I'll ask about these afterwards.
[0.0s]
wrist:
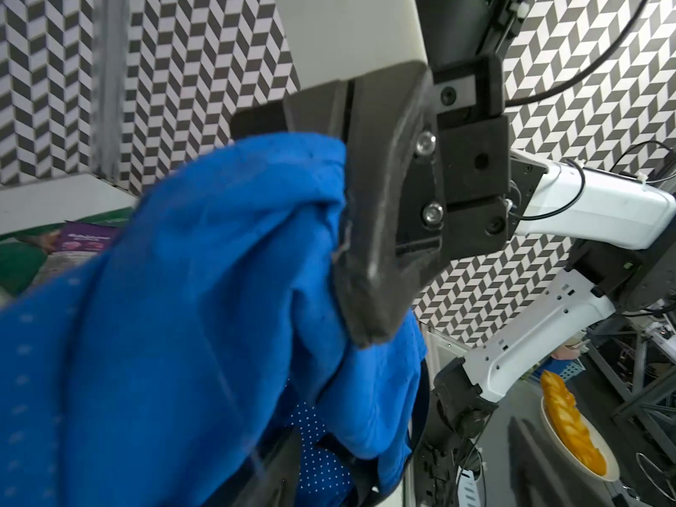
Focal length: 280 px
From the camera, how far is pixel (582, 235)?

around 25.1 cm

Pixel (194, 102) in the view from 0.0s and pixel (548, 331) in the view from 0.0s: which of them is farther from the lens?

pixel (194, 102) in the view from 0.0s

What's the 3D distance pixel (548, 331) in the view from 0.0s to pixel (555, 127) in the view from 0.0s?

around 38.0 cm

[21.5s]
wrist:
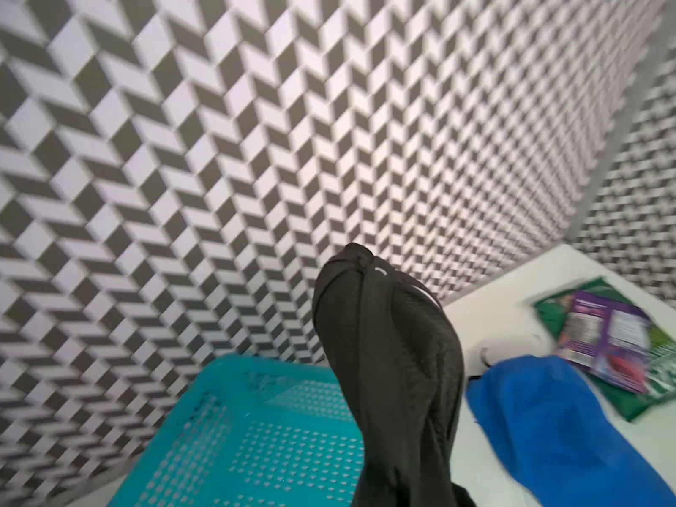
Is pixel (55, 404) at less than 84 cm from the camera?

yep

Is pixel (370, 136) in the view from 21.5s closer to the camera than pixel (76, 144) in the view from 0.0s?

yep

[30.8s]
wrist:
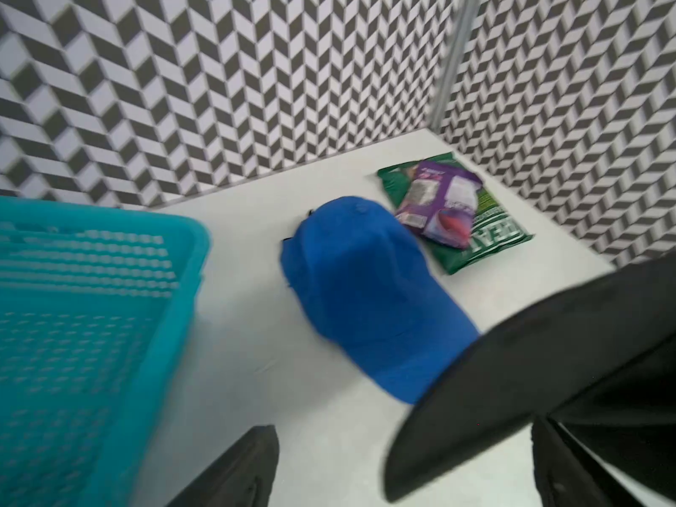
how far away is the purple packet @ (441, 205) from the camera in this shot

around 45.8 cm

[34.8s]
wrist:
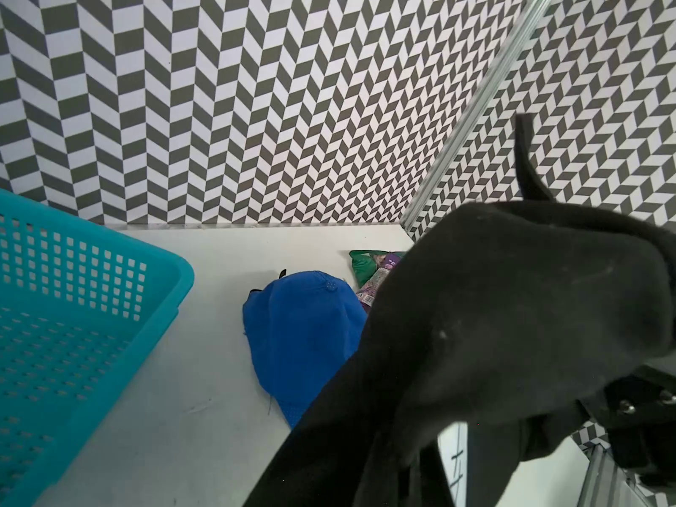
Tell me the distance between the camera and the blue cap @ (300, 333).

around 37.5 cm

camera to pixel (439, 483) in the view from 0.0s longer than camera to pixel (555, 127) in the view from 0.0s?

nope

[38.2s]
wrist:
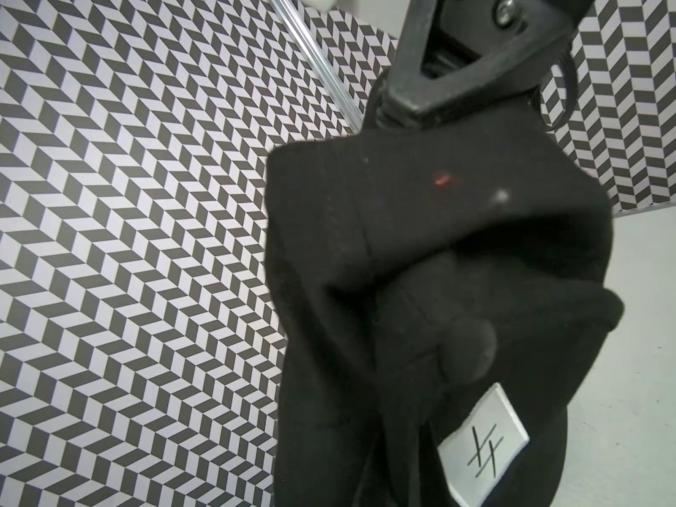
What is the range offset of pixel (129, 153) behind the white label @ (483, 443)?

around 40.3 cm

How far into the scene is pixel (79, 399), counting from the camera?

around 44.3 cm

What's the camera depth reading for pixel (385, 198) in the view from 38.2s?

around 6.3 cm

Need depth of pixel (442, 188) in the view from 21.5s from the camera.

around 44.7 cm

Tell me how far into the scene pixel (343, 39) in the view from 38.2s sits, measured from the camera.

around 66.6 cm

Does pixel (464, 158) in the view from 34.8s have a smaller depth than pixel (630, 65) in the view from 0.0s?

nope

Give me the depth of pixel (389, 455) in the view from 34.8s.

around 6.6 cm

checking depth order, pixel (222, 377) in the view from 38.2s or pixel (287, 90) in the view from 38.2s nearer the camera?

pixel (222, 377) in the view from 38.2s

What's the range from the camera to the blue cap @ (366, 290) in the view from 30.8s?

around 33.2 cm

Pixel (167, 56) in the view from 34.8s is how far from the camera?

around 38.6 cm

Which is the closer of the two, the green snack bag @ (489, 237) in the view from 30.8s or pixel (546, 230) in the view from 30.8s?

the green snack bag @ (489, 237) in the view from 30.8s

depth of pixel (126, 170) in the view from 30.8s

around 43.8 cm

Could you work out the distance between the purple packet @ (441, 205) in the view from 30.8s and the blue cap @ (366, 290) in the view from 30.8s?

around 22.0 cm

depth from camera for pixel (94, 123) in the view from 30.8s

around 38.9 cm

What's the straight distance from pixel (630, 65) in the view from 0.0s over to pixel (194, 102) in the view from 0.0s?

around 77.4 cm

